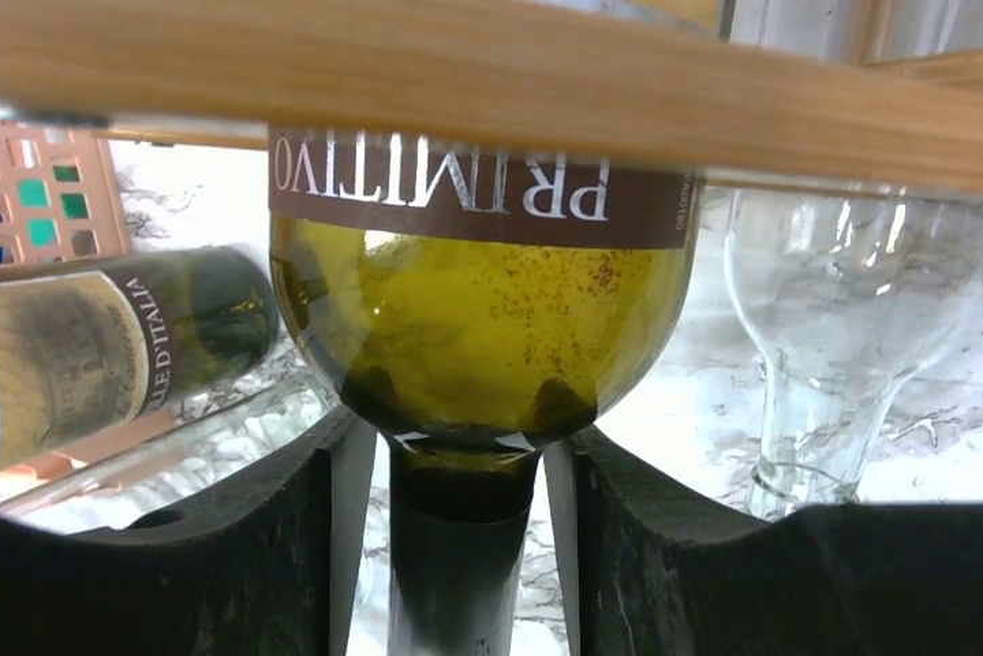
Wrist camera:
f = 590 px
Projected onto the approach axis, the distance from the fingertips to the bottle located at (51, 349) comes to 4.9 cm.
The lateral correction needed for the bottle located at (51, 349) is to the left.
